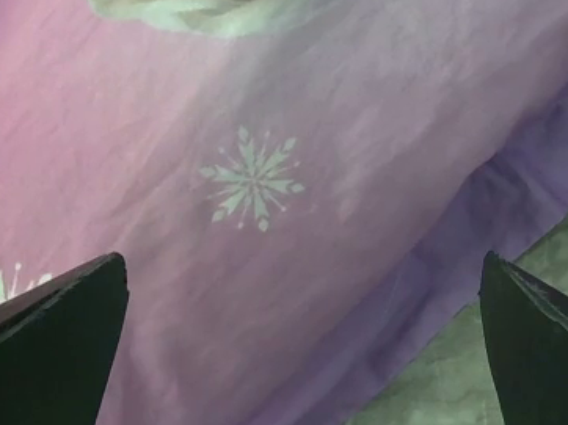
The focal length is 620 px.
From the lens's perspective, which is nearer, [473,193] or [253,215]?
[253,215]

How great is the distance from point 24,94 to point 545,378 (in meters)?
0.178

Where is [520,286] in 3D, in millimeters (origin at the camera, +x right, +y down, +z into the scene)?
(46, 14, 118)

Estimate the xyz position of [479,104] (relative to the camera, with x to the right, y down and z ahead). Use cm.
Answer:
(7.0, -3.9, 21.5)

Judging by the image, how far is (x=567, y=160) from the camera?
30.1 centimetres

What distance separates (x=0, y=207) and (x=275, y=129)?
3.68 inches

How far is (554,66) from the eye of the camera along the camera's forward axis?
0.223m

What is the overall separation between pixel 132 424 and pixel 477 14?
184 mm

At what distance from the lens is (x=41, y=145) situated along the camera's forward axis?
20.3cm

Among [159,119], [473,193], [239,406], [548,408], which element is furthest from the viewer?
[473,193]

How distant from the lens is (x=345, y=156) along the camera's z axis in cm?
20.8

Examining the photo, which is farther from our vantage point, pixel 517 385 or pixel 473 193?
pixel 473 193

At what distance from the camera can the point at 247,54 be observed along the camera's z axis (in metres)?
0.189

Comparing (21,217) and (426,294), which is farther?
(426,294)

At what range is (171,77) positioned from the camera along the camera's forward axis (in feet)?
0.629

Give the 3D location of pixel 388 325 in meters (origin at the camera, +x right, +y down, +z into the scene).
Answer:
(0.053, 0.057, 0.313)

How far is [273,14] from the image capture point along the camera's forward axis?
0.614 feet

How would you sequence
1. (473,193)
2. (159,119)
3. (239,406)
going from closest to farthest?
1. (159,119)
2. (239,406)
3. (473,193)

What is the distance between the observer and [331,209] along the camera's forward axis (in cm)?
21.6

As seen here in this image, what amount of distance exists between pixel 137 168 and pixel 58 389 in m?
0.093

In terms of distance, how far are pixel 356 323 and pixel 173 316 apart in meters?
0.108

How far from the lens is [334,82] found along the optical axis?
19.8 cm

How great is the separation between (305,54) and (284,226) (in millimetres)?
59
